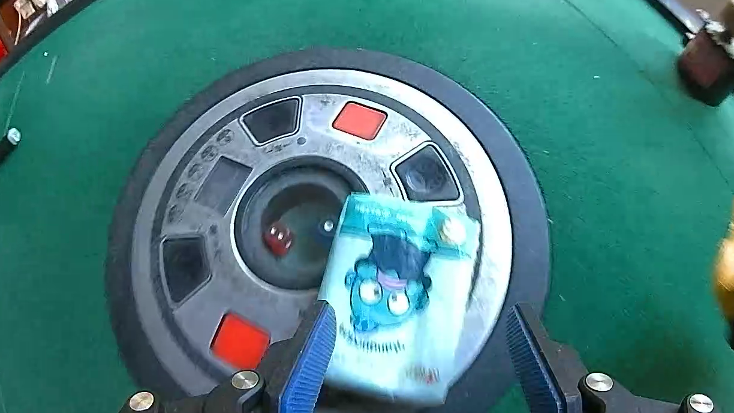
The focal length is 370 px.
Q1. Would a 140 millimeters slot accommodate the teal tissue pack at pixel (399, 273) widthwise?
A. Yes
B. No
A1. A. Yes

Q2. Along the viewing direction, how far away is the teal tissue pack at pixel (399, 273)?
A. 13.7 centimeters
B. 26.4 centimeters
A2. A. 13.7 centimeters

